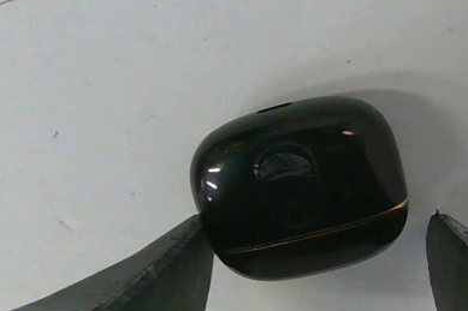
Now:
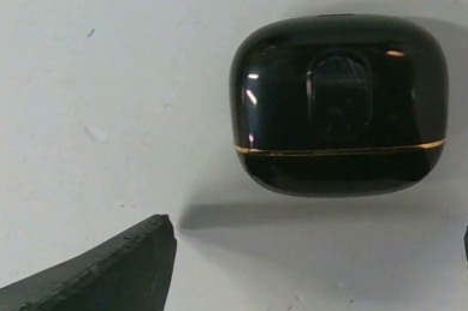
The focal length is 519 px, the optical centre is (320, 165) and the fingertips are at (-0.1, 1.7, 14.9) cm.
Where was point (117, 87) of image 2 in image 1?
[85, 181]
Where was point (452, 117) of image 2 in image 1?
[411, 179]
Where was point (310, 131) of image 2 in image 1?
[271, 223]
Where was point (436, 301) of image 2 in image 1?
out of view
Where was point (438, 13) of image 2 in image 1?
[383, 85]
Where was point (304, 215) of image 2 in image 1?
[279, 287]
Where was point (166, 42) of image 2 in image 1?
[126, 137]
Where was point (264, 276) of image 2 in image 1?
out of view
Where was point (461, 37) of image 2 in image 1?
[408, 105]
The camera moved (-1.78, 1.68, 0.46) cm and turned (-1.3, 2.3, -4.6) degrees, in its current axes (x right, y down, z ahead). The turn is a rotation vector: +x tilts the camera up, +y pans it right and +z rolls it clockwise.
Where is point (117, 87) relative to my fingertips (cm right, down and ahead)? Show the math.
Match in image 1: (85, 181)
Lens distortion: small
Without the rotation = (85, 181) rotated by (1.3, -2.3, 4.6) degrees = (59, 149)
Disparity in y = 149 - 87 = 62 px
Pixels from centre = 149 - 165 = -16 px
Depth = (focal length * move down - pixels from centre * move ahead) / disparity = (519 * 1.68 - (-16) * 0.46) / 62 = (871.92 - (-7.36)) / 62 = 879.28 / 62 = 14.2 cm
Right of the camera = (x - centre x) * depth / focal length = (117 - 320) * 14.2 / 519 = -5.6 cm
Down from the camera = (y - centre y) * depth / focal length = (87 - 165) * 14.2 / 519 = -2.1 cm
From the fingertips = (right, down, depth) - fingertips = (-5.6, -2.1, 14.2) - (-0.1, 1.7, 14.9) = (-5.5, -3.8, -0.7) cm
Between the fingers? no
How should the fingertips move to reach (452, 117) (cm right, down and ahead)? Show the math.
Match in image 1: (411, 179)
Lens distortion: small
Without the rotation = (411, 179) rotated by (1.3, -2.3, 4.6) degrees = (389, 174)
Disparity in x = 389 - 452 = -63 px
Pixels from centre = 389 - 320 = 69 px
Depth = (focal length * move right - pixels from centre * move ahead) / disparity = (519 * (-1.78) - 69 * 0.46) / (-63) = (-923.82 - 31.74) / (-63) = -955.56 / (-63) = 15.2 cm
Right of the camera = (x - centre x) * depth / focal length = (452 - 320) * 15.2 / 519 = 3.9 cm
Down from the camera = (y - centre y) * depth / focal length = (117 - 165) * 15.2 / 519 = -1.4 cm
From the fingertips = (right, down, depth) - fingertips = (3.9, -1.4, 15.2) - (-0.1, 1.7, 14.9) = (4.0, -3.1, 0.3) cm
Between the fingers? no
